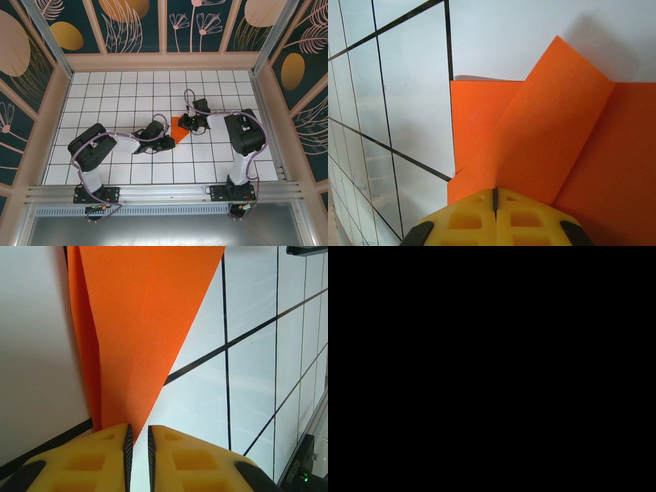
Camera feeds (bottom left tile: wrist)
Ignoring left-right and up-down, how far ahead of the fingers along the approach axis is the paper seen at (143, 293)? Looking down the gripper's axis, the fingertips are behind the paper seen at (143, 293) by 2.7 centimeters.
